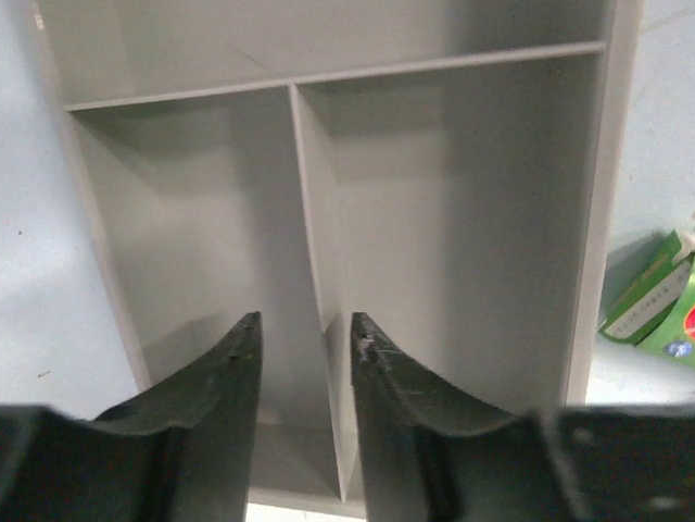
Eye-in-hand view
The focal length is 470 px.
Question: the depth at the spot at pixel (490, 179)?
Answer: 5.7 inches.

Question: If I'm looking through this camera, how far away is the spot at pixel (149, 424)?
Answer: 2.4 inches.

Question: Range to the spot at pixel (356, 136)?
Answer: 5.8 inches.

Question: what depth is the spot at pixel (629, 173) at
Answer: 5.5 inches.

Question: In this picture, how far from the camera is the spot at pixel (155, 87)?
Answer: 5.9 inches.

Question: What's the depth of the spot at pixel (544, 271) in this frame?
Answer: 6.1 inches.

